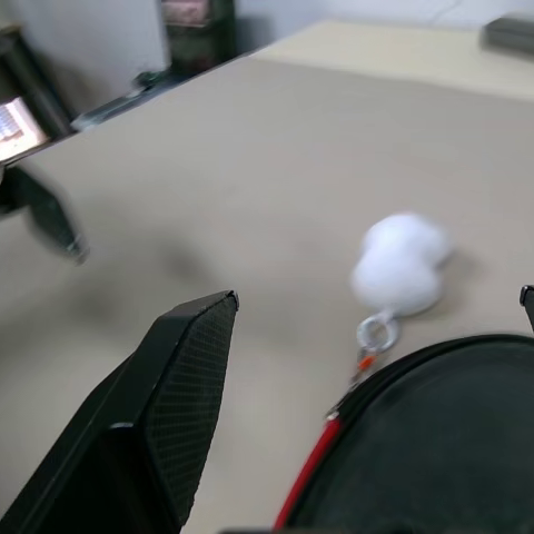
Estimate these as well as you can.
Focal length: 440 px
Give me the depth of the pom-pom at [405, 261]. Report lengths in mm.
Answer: 290 millimeters.
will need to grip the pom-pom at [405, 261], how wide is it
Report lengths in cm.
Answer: 5.6 centimeters.
